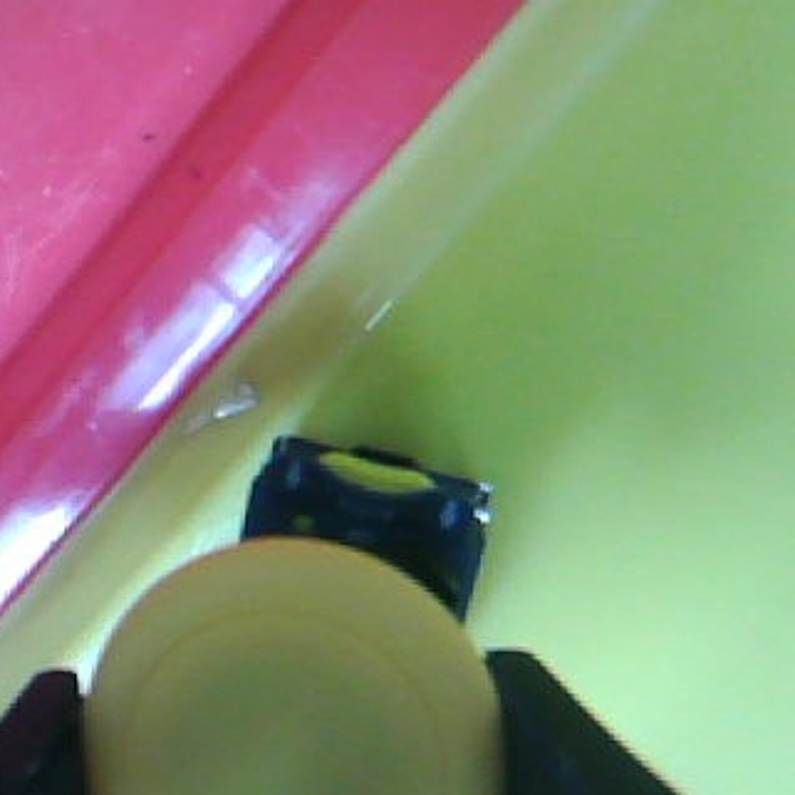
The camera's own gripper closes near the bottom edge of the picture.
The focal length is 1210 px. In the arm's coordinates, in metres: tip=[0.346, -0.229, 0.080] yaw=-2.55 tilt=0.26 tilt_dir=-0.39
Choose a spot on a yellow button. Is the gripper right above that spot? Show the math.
Yellow button: pixel (293, 709)
Going straight down, the gripper lands at: (295, 759)
Gap right in the picture ≈ 0.002 m
Gap up in the picture ≈ 0.011 m
Picture right, in the arm's axes = (cos(yaw), sin(yaw)) = (cos(-2.55), sin(-2.55)) = (-0.830, -0.558)
Picture up, in the arm's axes = (-sin(yaw), cos(yaw)) = (0.558, -0.830)
Move = gap right · picture right + gap up · picture up = 0.002 · (-0.830, -0.558) + 0.011 · (0.558, -0.830) = (0.004, -0.010) m
Goal = tip + move = (0.346, -0.229) + (0.004, -0.010) = (0.350, -0.239) m
Length of the move = √(0.004² + (-0.010)²) = 0.011 m
Lined up (within 0.02 m)? 0.011 < 0.02, so yes
